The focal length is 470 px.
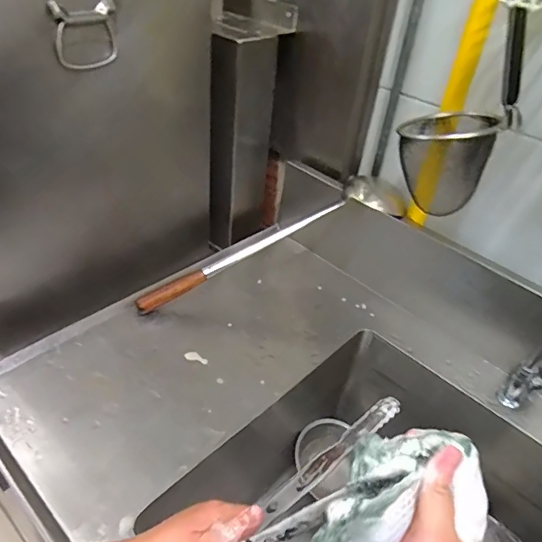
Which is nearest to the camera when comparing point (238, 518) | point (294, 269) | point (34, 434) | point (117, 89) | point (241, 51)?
point (238, 518)

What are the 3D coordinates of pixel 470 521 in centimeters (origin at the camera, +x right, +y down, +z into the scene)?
(11.9, 14.9, 28.1)

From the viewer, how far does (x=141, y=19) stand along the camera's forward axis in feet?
2.190

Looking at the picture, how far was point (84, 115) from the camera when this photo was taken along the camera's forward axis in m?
0.712

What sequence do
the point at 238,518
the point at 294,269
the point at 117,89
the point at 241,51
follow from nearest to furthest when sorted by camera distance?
the point at 238,518
the point at 117,89
the point at 241,51
the point at 294,269

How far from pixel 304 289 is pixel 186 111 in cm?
39.9

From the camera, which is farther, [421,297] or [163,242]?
[163,242]

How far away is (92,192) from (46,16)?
0.301 m

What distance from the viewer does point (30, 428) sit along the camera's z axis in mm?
642

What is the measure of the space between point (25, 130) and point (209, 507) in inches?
22.22

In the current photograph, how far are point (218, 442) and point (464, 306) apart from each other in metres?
0.470

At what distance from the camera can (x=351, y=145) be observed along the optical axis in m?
0.926

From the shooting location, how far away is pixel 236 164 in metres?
0.968

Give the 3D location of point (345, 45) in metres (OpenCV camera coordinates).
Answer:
(0.131, -0.398, 0.834)

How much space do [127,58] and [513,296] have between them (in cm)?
70.5

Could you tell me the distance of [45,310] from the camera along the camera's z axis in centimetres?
88.9

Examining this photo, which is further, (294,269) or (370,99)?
(294,269)

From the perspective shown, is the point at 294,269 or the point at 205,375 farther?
the point at 294,269

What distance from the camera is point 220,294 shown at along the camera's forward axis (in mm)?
892

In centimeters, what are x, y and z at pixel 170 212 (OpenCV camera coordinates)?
(-20.2, -11.7, 94.8)

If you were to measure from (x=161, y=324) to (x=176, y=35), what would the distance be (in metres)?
0.461

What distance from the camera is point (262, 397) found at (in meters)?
0.718

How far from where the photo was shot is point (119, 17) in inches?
25.45
